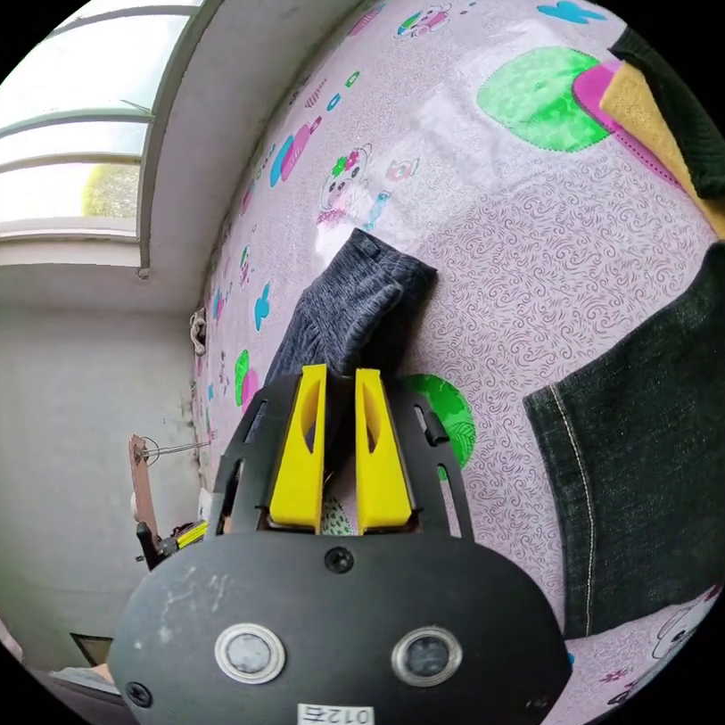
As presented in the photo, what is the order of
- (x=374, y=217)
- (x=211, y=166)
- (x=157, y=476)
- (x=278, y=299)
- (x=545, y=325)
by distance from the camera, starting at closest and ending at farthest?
(x=545, y=325)
(x=374, y=217)
(x=278, y=299)
(x=211, y=166)
(x=157, y=476)

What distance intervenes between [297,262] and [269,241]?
0.684 feet

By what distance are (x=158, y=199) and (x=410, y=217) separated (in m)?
1.466

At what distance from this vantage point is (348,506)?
0.921 feet

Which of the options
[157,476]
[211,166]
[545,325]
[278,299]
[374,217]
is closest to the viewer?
[545,325]

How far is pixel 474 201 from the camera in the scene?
0.577 feet

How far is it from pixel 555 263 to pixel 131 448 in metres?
1.510

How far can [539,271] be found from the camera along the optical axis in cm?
14.5

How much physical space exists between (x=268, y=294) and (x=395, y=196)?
0.366 meters

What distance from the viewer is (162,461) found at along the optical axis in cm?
145.2

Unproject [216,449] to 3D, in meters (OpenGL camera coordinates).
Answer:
(-0.671, -0.402, -0.990)

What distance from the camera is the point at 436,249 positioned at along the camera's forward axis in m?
0.207

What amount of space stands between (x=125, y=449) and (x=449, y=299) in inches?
88.73

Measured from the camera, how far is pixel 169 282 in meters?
1.469

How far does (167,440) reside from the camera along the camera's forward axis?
153.6 cm

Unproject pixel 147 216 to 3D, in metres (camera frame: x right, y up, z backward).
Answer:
(-1.173, 0.829, -0.917)

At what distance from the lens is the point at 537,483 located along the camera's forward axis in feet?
0.455

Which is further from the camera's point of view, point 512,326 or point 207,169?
point 207,169

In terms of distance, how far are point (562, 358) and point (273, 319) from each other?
475 millimetres

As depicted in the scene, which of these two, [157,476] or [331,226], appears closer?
[331,226]

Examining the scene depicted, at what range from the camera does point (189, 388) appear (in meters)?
1.805

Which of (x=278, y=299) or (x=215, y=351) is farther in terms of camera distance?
(x=215, y=351)

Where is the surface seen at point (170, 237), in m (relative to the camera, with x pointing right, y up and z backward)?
(-1.157, 0.779, -1.134)
